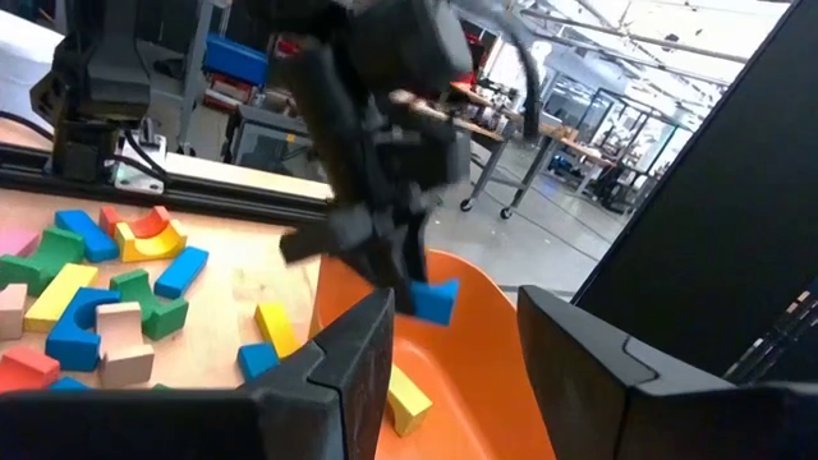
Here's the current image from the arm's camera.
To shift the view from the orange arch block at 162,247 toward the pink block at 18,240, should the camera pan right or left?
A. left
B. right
A
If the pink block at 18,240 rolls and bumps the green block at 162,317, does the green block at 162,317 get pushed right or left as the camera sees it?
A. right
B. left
A
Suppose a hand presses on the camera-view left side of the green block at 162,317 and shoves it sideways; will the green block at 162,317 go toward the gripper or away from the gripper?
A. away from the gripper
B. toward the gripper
B
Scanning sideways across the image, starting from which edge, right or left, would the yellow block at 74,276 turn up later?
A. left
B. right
B
